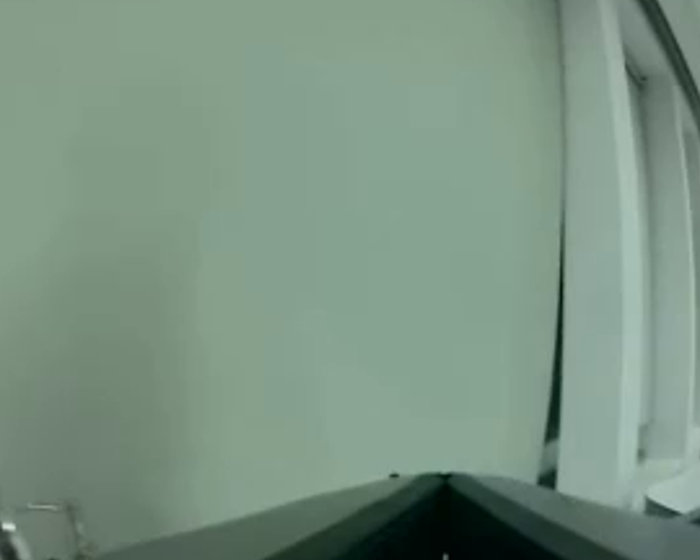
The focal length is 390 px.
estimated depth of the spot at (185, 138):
51 cm.
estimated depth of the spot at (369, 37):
69 cm.
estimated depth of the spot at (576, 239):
108 cm.
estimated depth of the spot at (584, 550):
5 cm.
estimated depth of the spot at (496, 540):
7 cm.
